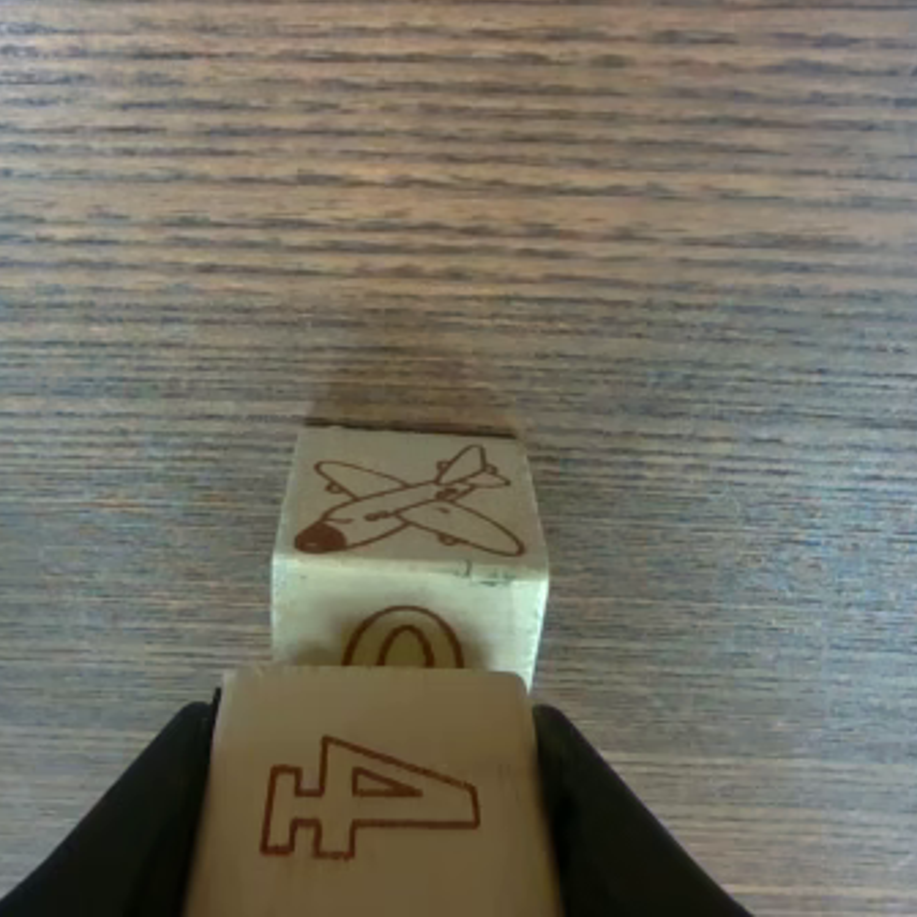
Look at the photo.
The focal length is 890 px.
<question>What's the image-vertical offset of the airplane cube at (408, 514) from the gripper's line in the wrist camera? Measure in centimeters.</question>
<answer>Up: 1.9 centimeters.</answer>
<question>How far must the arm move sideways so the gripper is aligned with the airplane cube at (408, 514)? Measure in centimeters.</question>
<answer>Right: 0.4 centimeters.</answer>
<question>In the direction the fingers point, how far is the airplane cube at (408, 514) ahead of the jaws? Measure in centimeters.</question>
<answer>Approx. 1.7 centimeters.</answer>
